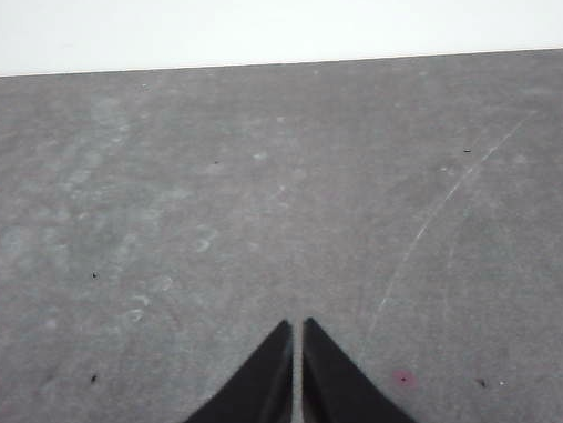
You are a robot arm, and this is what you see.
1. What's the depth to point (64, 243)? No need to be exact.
About 36 cm
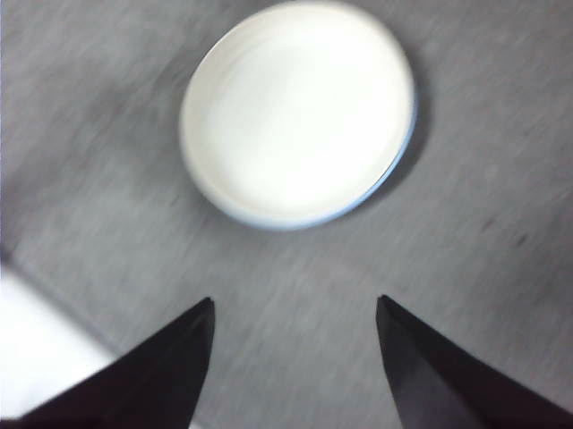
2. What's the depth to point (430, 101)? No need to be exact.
About 33 cm
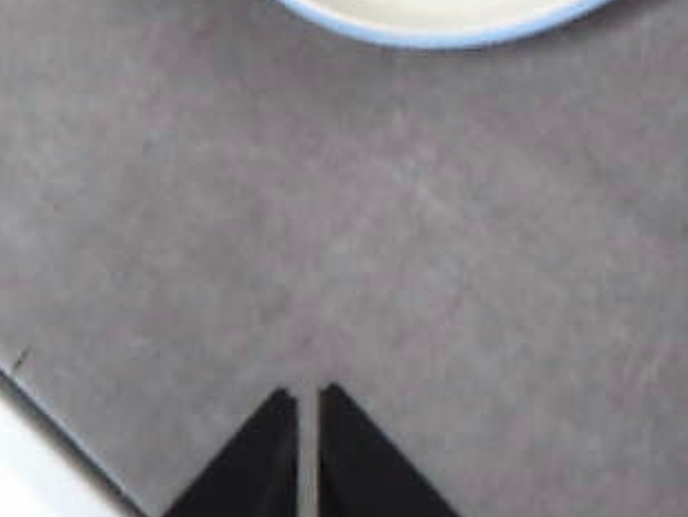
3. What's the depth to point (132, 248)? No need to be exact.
About 37 cm
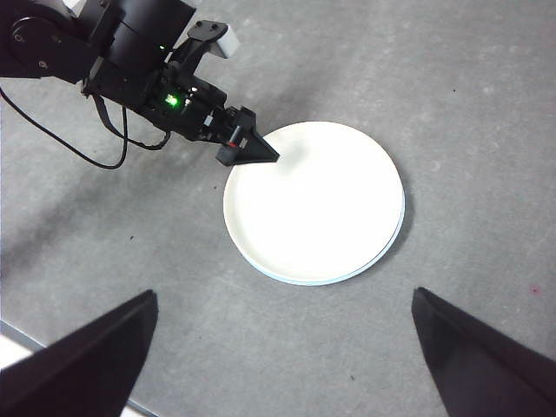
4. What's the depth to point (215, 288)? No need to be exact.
About 44 cm
